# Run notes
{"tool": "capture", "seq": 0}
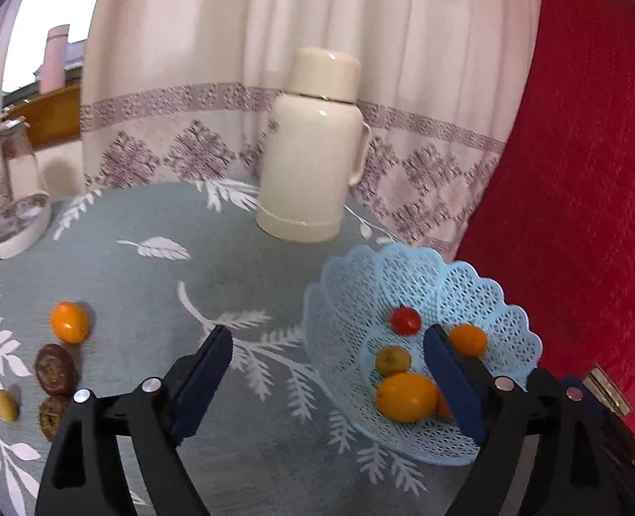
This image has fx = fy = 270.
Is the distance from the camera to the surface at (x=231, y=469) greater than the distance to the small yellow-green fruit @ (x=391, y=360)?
No
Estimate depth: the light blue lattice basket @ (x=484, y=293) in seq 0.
0.247 m
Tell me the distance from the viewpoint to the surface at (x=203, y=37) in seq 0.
0.340 m
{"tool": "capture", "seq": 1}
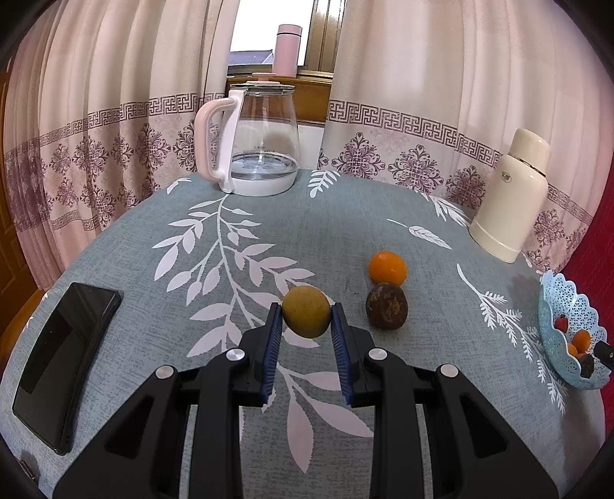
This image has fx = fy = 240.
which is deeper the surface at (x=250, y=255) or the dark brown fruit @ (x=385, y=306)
The surface at (x=250, y=255)
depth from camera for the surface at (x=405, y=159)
0.516 m
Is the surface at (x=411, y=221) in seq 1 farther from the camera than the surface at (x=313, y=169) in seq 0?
Yes
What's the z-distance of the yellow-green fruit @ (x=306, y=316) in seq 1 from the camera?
0.113 m
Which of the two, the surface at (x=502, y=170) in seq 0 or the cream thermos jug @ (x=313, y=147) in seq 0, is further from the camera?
The surface at (x=502, y=170) in seq 0
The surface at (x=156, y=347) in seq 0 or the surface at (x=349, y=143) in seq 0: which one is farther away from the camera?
The surface at (x=349, y=143) in seq 0
